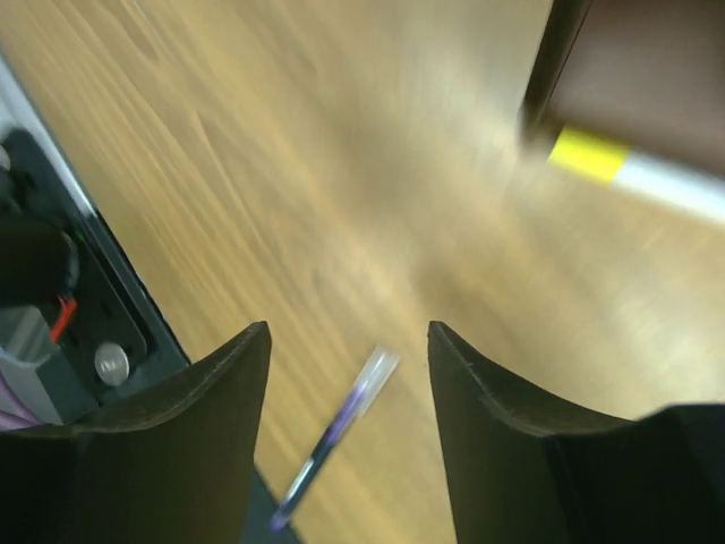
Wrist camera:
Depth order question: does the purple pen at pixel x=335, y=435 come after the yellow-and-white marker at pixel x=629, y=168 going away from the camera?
yes
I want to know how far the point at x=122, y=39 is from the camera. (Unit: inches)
about 11.6 in
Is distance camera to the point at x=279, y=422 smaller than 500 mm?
yes
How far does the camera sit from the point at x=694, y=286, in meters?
about 0.205 m
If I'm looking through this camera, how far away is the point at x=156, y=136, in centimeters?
about 29.2 cm
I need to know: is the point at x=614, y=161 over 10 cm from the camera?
yes
